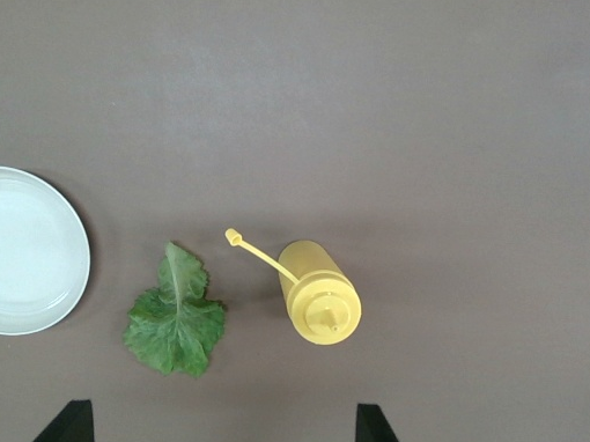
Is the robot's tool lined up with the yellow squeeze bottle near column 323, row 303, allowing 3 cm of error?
no
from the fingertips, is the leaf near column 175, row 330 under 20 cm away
no
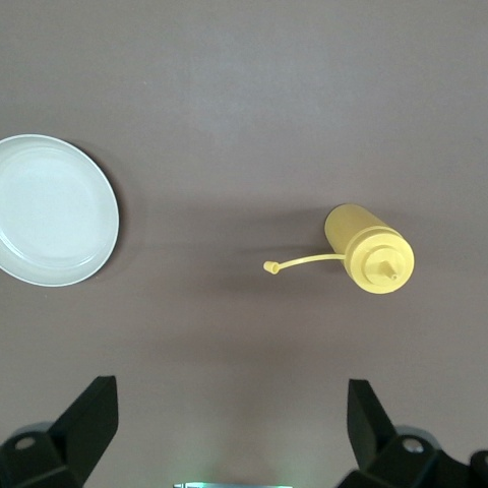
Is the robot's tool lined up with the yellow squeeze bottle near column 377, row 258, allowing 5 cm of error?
no
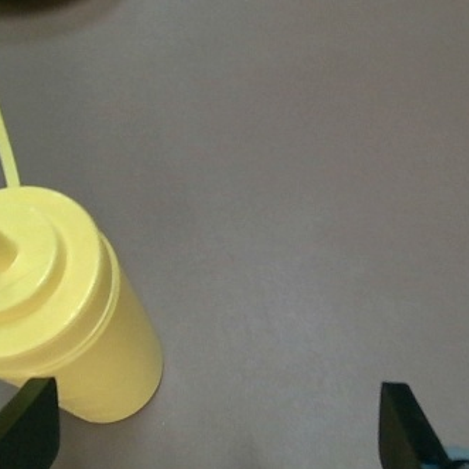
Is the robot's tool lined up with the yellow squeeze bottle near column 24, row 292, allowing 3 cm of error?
no
